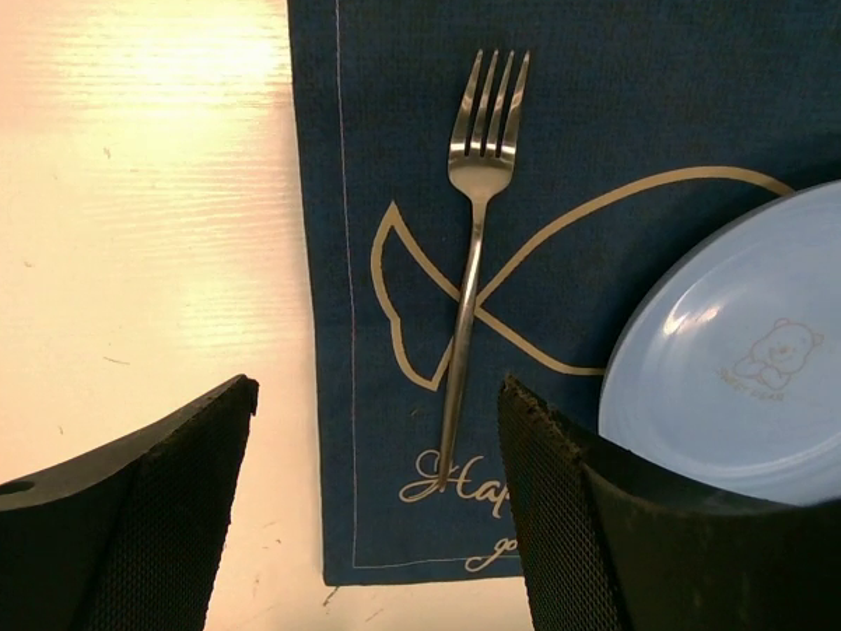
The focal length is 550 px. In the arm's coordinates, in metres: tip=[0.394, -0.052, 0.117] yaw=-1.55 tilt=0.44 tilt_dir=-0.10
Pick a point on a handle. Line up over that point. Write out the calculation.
Handle: at (472, 269)
Where the gripper would land: (367, 262)
Offset right in the image: about 0.045 m
Offset up in the image: about -0.001 m
Image right, in the arm's axes = (cos(yaw), sin(yaw)) = (cos(-1.55), sin(-1.55)) = (0.021, -1.000)
Image up, in the arm's axes = (-sin(yaw), cos(yaw)) = (1.000, 0.021)
Move = offset right * image right + offset up * image up = 0.045 * (0.021, -1.000) + (-0.001) * (1.000, 0.021) = (0.000, -0.045) m
New position = tip + move = (0.394, -0.052) + (0.000, -0.045) = (0.394, -0.097) m
Length of the move = sqrt(0.000^2 + (-0.045)^2) = 0.045 m
Lined up already (within 0.02 m)? 0.045 >= 0.02, so no
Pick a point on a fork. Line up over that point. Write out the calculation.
Fork: at (482, 160)
Where the gripper would land: (367, 262)
Offset right in the image: about 0.047 m
Offset up in the image: about 0.044 m
Image right, in the arm's axes = (cos(yaw), sin(yaw)) = (cos(-1.55), sin(-1.55)) = (0.021, -1.000)
Image up, in the arm's axes = (-sin(yaw), cos(yaw)) = (1.000, 0.021)
Move = offset right * image right + offset up * image up = 0.047 * (0.021, -1.000) + 0.044 * (1.000, 0.021) = (0.045, -0.046) m
New position = tip + move = (0.394, -0.052) + (0.045, -0.046) = (0.439, -0.098) m
Length of the move = sqrt(0.045^2 + (-0.046)^2) = 0.064 m
Lined up already (within 0.02 m)? 0.064 >= 0.02, so no
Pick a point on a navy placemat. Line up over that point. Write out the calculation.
Navy placemat: at (683, 101)
Where the gripper would land: (367, 262)
Offset right in the image: about 0.124 m
Offset up in the image: about 0.067 m
Image right, in the arm's axes = (cos(yaw), sin(yaw)) = (cos(-1.55), sin(-1.55)) = (0.021, -1.000)
Image up, in the arm's axes = (-sin(yaw), cos(yaw)) = (1.000, 0.021)
Move = offset right * image right + offset up * image up = 0.124 * (0.021, -1.000) + 0.067 * (1.000, 0.021) = (0.070, -0.123) m
New position = tip + move = (0.394, -0.052) + (0.070, -0.123) = (0.464, -0.175) m
Length of the move = sqrt(0.070^2 + (-0.123)^2) = 0.142 m
Lined up already (within 0.02 m)? 0.142 >= 0.02, so no
